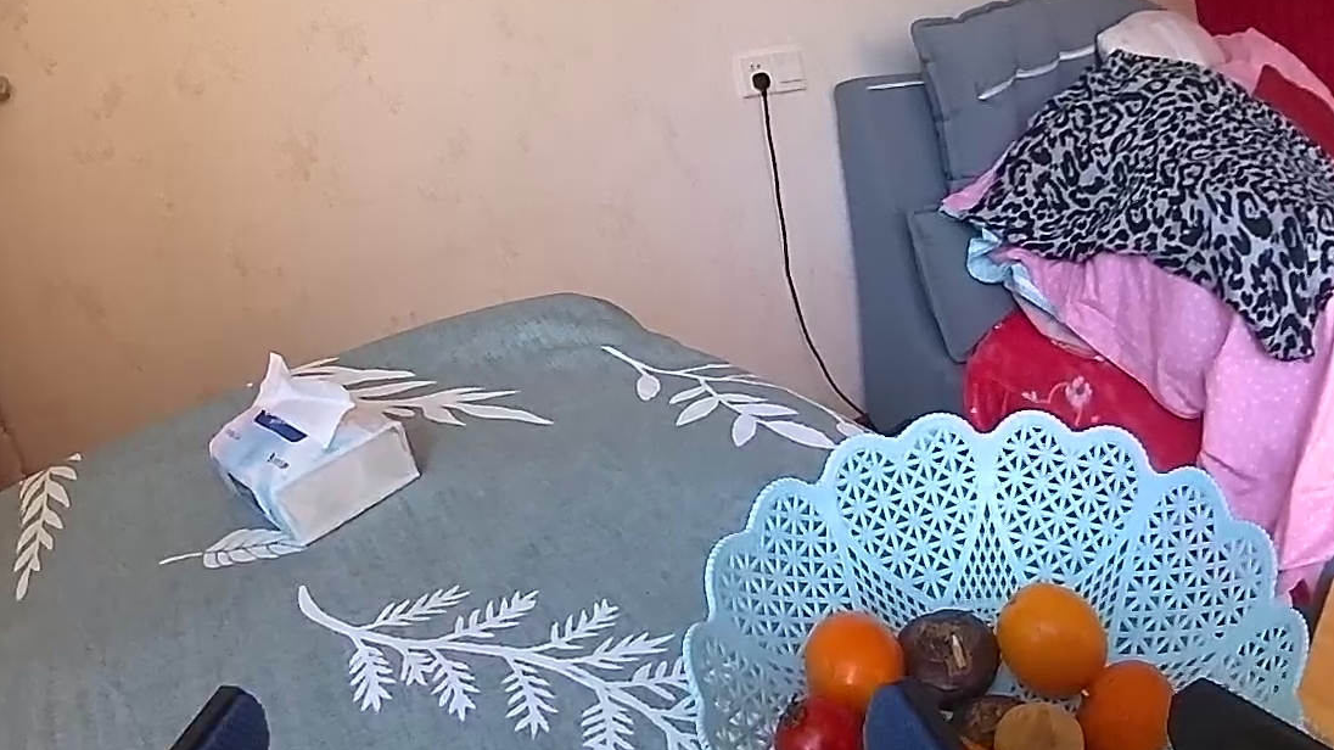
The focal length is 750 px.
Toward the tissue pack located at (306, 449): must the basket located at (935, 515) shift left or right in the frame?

left

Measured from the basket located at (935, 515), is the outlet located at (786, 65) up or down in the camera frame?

up

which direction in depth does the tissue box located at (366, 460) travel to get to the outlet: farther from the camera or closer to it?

farther

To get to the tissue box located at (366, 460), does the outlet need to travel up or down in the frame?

down

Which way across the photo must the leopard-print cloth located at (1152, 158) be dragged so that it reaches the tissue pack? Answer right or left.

left

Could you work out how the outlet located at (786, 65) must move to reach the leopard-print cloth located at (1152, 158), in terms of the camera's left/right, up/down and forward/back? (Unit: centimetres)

right 60.4 centimeters; down 27.6 centimeters; back 38.3 centimeters

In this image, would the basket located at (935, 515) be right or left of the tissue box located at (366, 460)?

right

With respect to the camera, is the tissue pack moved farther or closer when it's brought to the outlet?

farther

